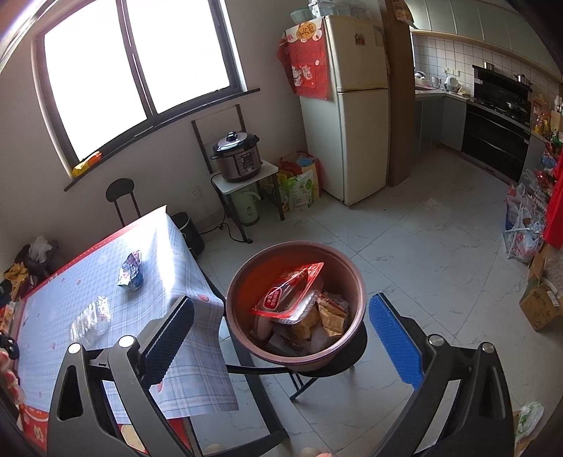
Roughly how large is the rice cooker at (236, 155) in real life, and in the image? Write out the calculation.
Physical size ≈ 29.2 cm
Edges: (210, 158), (259, 154)
Size in the image = √((259 − 210)² + (158 − 154)²) = 49 px
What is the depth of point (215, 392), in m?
0.25
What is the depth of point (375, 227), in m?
1.40
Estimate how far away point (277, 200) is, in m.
1.53
